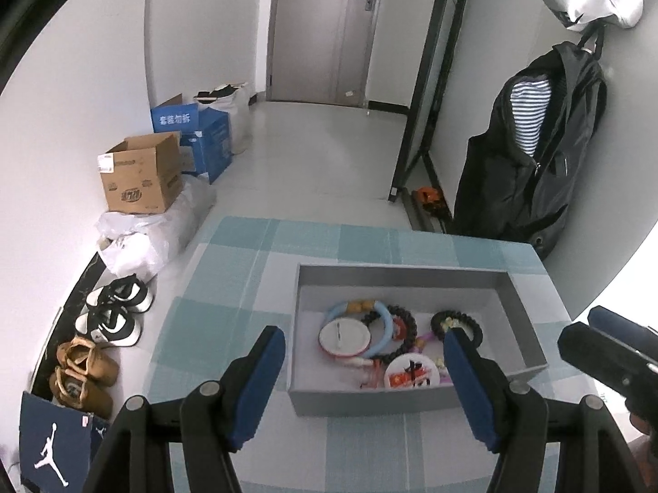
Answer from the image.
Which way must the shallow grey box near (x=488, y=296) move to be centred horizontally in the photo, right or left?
left
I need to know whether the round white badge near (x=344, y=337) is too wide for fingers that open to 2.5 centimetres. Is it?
Yep
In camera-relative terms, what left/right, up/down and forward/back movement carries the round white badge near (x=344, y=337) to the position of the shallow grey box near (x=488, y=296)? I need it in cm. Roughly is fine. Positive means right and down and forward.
13, -3, 3
